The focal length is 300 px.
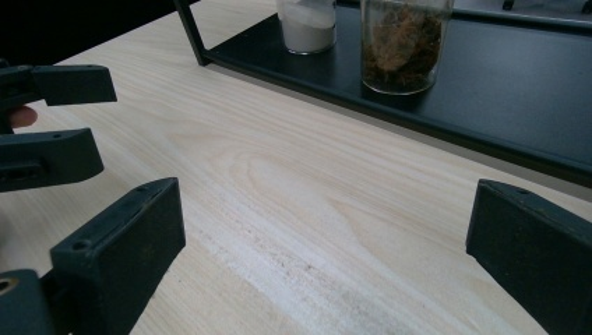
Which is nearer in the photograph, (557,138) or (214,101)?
(557,138)

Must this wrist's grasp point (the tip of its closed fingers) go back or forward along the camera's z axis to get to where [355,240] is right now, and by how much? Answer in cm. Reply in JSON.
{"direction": "forward", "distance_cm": 5.7}

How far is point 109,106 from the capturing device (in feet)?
1.01

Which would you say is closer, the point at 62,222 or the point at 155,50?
the point at 62,222

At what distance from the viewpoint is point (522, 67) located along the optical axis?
0.25 metres

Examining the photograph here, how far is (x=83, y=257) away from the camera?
0.05 metres

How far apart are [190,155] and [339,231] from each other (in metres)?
0.13

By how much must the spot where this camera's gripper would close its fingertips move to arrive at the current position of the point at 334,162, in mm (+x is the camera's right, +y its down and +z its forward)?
(19, -10, 102)

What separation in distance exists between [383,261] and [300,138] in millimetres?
113

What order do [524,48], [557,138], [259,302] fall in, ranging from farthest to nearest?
[524,48] > [557,138] > [259,302]

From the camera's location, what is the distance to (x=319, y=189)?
19.9 centimetres

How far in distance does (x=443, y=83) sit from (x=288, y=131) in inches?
5.33

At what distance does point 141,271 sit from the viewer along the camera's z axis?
0.07m

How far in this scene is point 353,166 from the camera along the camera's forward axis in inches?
8.24

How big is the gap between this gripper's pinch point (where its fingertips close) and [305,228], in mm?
73

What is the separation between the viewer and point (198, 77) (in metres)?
0.33

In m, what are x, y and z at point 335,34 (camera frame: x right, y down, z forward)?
(0.046, -0.151, 0.342)

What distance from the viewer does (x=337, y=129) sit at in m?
0.24

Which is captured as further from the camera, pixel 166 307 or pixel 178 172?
pixel 178 172

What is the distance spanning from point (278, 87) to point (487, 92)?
17.8 centimetres

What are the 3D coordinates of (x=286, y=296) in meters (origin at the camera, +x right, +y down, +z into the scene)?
(-0.004, 0.065, 0.153)

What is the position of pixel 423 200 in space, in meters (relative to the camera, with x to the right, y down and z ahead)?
(0.078, 0.020, 0.183)

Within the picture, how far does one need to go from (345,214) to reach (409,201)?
1.56 inches

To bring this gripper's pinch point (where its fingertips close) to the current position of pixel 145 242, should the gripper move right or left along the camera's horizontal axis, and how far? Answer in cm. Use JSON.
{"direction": "left", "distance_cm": 4.4}

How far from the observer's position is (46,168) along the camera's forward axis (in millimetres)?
123

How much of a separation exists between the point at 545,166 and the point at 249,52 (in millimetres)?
284

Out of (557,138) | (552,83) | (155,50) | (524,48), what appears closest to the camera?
(557,138)
